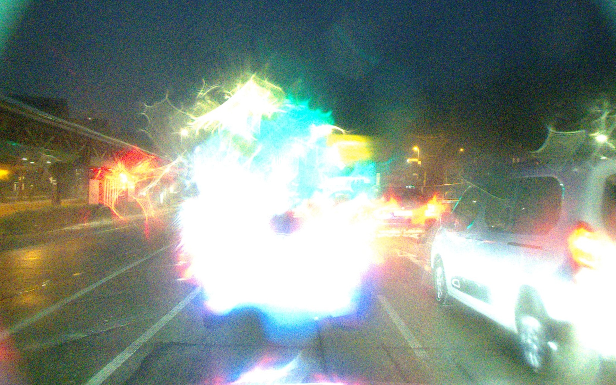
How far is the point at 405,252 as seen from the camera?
14.9 metres

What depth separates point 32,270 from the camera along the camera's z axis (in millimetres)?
10082

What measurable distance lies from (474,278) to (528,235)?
1403mm

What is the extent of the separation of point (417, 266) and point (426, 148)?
122ft

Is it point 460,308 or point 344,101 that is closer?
point 460,308

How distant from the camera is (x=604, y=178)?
3.76 metres

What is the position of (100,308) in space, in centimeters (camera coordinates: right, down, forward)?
(-276, 148, 673)

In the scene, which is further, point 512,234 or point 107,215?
point 107,215

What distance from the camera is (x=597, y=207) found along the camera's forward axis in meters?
3.72

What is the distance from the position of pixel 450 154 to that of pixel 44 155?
26.5 metres

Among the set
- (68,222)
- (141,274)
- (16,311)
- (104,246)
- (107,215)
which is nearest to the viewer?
(16,311)

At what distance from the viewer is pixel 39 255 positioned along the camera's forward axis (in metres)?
12.3

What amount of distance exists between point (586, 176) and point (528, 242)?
0.90 metres

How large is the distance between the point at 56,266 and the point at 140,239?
21.0ft

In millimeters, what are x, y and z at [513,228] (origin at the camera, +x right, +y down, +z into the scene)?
(1940, 360, 5017)

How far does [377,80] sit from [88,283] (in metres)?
41.7

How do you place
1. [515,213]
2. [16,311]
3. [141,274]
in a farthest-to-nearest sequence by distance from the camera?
1. [141,274]
2. [16,311]
3. [515,213]

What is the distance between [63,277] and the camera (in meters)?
9.23

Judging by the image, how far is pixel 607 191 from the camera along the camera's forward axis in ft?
12.1

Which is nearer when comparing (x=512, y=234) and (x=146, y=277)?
(x=512, y=234)

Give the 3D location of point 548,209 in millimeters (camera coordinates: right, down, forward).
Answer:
(1825, 152, 4017)

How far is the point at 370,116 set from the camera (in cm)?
4818

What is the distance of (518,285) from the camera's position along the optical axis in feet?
15.6
